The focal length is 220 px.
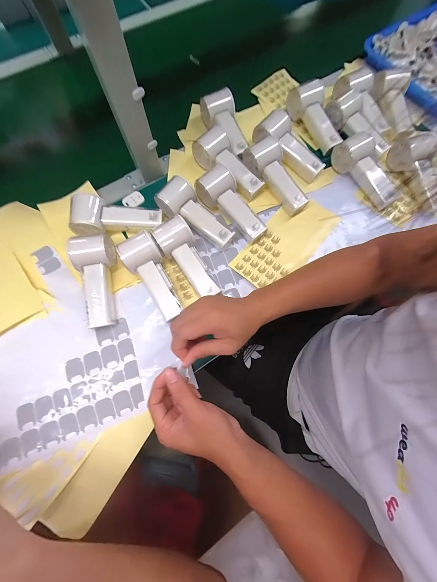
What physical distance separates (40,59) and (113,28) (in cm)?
50.5

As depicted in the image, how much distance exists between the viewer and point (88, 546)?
0.243 meters

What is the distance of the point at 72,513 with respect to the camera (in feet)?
0.998

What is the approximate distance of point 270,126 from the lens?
42.9 cm

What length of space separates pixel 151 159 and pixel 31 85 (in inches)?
37.36

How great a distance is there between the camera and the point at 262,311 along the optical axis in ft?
0.973

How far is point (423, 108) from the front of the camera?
1.714 ft

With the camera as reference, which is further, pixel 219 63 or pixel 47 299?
pixel 219 63

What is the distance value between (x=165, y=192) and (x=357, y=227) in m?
0.382

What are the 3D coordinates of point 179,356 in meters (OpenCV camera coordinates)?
(-0.046, 0.077, 0.266)

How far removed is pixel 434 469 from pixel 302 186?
0.445 m

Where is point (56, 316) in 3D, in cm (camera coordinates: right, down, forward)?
(-26.3, 4.2, 36.6)

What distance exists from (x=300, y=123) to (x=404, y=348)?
49.9cm

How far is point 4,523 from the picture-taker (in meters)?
0.216

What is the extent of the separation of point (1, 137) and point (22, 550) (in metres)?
1.361

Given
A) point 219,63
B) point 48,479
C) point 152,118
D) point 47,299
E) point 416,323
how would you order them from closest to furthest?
point 416,323 < point 48,479 < point 47,299 < point 219,63 < point 152,118

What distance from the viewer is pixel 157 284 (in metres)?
0.363

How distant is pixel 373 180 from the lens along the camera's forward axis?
44.2 centimetres

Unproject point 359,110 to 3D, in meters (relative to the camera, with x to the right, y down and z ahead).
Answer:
(0.299, -0.382, 0.475)

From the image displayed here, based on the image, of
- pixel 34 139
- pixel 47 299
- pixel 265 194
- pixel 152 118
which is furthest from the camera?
pixel 34 139

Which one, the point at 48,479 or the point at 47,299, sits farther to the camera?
the point at 47,299

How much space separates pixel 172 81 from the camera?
704 mm

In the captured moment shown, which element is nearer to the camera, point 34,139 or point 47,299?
point 47,299
